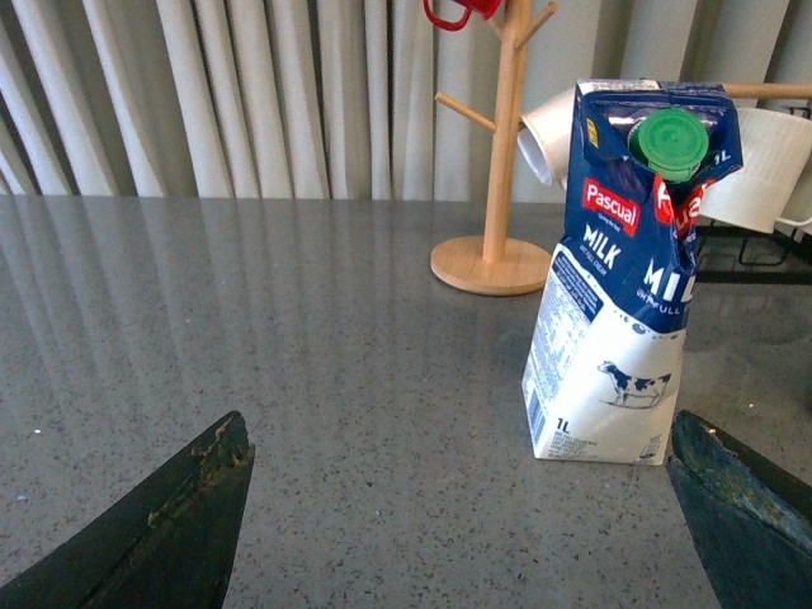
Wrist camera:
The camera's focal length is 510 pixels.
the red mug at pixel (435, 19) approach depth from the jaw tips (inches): 16
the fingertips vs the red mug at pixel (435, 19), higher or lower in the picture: lower
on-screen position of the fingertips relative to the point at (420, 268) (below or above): below
